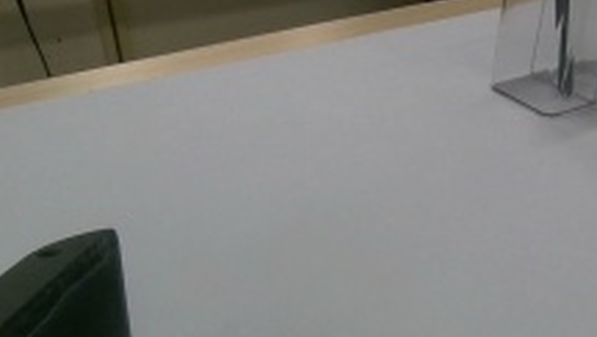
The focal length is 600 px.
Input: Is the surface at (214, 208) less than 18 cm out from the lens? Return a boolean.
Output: False
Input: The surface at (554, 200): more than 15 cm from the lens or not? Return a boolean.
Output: True
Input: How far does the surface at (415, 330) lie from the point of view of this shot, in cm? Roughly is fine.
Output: 23 cm
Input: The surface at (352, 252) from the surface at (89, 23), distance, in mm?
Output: 1368 mm
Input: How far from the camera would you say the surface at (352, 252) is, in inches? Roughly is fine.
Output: 11 in
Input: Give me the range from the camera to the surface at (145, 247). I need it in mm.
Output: 277 mm
